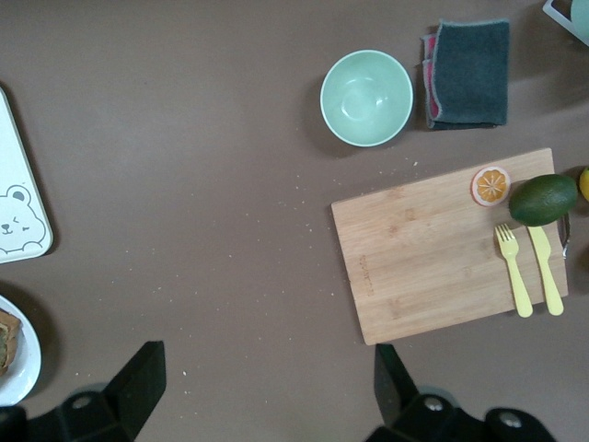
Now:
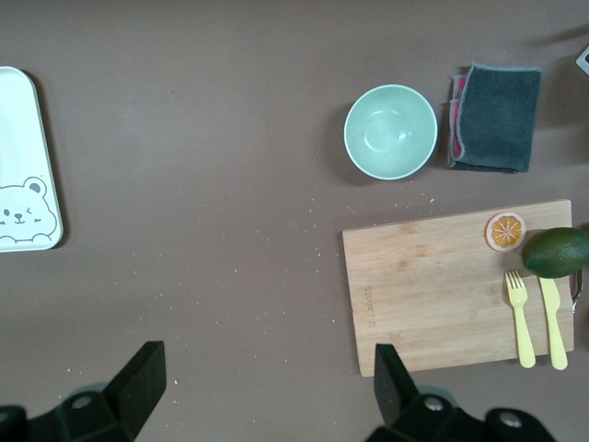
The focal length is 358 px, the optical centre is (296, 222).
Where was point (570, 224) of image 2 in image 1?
[552, 171]
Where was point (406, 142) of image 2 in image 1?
[383, 107]
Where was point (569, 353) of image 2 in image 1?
[564, 298]
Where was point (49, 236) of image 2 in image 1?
[39, 243]
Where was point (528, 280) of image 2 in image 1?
[518, 231]
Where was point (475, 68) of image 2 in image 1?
[444, 26]
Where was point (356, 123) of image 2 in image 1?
[332, 95]
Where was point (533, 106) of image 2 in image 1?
[505, 58]
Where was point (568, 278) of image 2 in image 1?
[556, 225]
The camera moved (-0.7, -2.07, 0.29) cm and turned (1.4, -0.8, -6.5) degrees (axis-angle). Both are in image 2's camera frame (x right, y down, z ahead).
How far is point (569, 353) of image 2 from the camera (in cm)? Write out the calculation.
Match in image 1: (564, 298)
Lens distortion: small
Corrected for the turn = (564, 298) rotated by (-1.4, 0.8, 6.5) degrees = (563, 339)
Shift in y = 339 - 353 = -14 px
Pixels from centre = 339 - 222 = 117 px
Depth = (focal length × move down - pixels from centre × move ahead) / shift = (358 × (-2.07) - 117 × 0.29) / (-14) = (-741.06 - 33.93) / (-14) = -774.99 / (-14) = 55.4 cm
